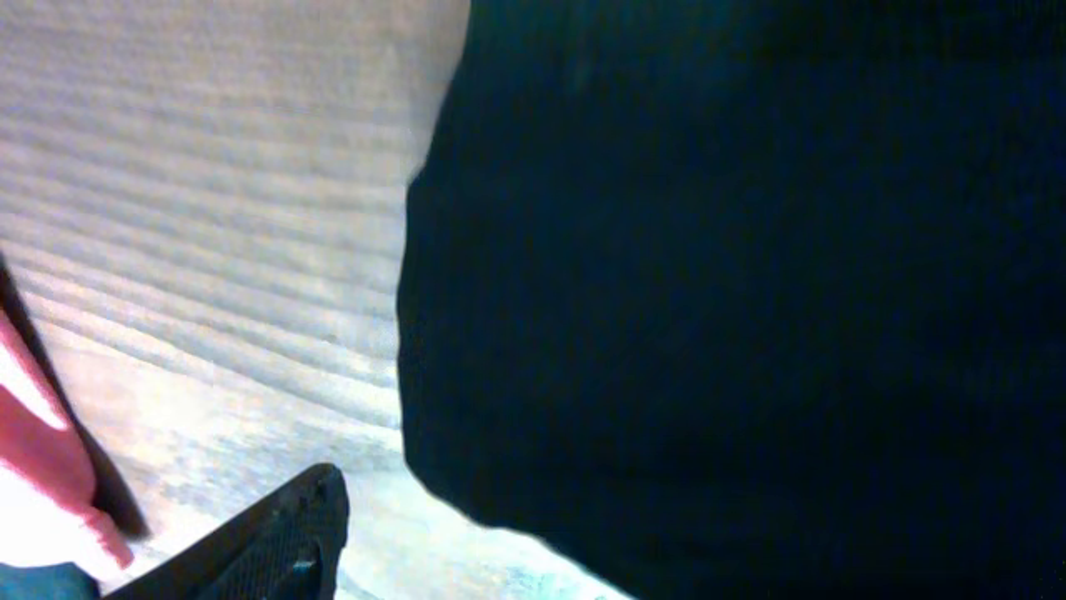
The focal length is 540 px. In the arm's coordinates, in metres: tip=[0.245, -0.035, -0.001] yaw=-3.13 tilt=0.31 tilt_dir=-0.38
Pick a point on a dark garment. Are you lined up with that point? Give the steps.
Dark garment: at (735, 277)
Where the gripper would land: (550, 452)
Offset right in the picture ~ 0.029 m
Offset up in the picture ~ 0.040 m
Picture right, in the arm's axes = (cos(yaw), sin(yaw)) = (cos(-3.13), sin(-3.13)) = (-1.000, -0.012)
Picture up, in the arm's axes = (-sin(yaw), cos(yaw)) = (0.012, -1.000)
Move = offset right * picture right + offset up * picture up = 0.029 * (-1.000, -0.012) + 0.040 * (0.012, -1.000) = (-0.029, -0.040) m
Target = tip + move = (0.245, -0.035) + (-0.029, -0.040) = (0.216, -0.075) m
Distance to move = sqrt((-0.029)**2 + (-0.040)**2) = 0.049 m
Lined up (within 0.02 m)? 0.049 >= 0.02, so no
